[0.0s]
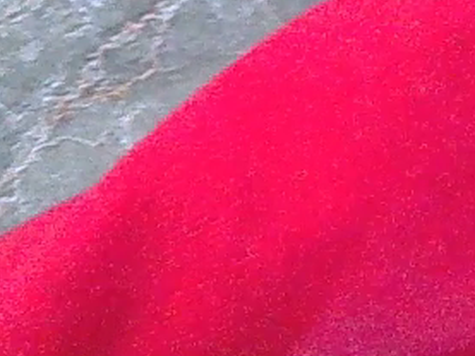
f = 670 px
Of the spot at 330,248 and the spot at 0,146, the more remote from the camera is the spot at 0,146.
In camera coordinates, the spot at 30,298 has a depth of 9.2 cm.
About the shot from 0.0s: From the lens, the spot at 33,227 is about 10.7 cm away.
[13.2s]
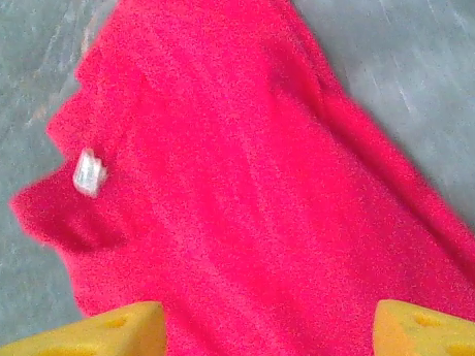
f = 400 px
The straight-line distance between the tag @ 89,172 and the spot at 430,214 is 19.1 cm.
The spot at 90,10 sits 28.9 cm from the camera.
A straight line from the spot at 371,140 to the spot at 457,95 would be 3.9 cm long.
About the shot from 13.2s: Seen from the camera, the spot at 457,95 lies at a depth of 15.8 cm.
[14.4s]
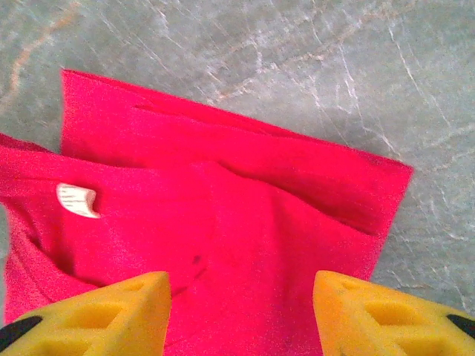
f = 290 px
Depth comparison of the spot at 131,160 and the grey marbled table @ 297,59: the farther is the spot at 131,160.
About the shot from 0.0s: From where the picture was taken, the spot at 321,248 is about 8.3 cm away.
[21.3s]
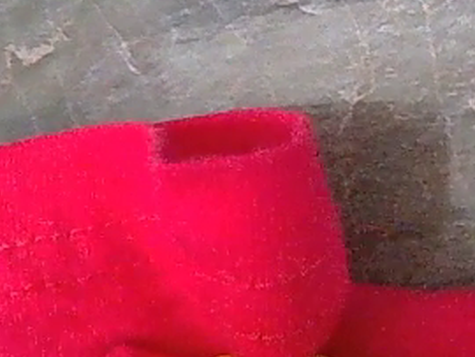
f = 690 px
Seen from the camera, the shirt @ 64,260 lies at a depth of 9.6 cm.
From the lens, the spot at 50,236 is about 9.6 cm away.
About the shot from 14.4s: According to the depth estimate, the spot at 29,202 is 17.5 cm from the camera.
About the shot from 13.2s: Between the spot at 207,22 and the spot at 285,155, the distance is 7.6 cm.
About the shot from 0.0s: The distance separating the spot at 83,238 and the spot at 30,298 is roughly 1.1 cm.
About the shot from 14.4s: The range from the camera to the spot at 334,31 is 13.4 cm.
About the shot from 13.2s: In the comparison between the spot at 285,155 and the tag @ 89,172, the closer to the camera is the spot at 285,155.
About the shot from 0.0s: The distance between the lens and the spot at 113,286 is 9.0 cm.
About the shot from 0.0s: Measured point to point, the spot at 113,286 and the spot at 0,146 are 3.5 cm apart.
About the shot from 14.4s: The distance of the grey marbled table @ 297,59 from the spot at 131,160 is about 10.5 cm.
